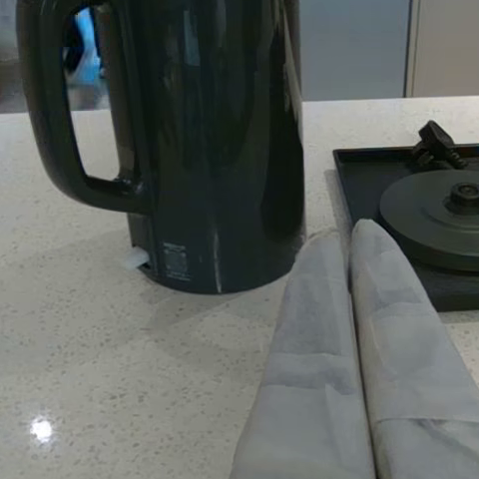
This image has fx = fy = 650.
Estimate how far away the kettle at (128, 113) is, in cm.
41.6
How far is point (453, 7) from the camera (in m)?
1.863
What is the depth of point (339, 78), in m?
1.904
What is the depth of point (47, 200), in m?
0.600
